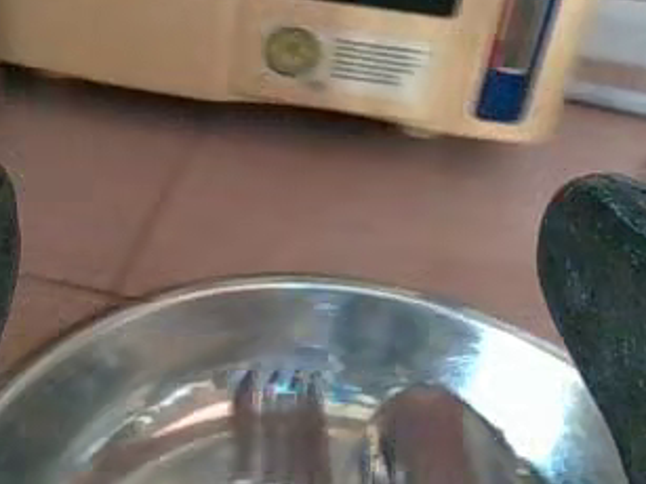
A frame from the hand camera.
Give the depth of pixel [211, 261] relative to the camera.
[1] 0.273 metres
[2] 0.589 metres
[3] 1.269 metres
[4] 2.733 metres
[1]
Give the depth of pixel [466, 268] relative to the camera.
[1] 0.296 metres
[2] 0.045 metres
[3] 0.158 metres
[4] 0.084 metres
[1]
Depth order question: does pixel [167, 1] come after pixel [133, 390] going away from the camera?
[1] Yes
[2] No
[1]
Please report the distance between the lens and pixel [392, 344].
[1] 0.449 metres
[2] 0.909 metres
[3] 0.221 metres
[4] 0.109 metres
[3]
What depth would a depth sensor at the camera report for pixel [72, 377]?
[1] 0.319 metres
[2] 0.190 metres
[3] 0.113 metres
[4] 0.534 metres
[2]
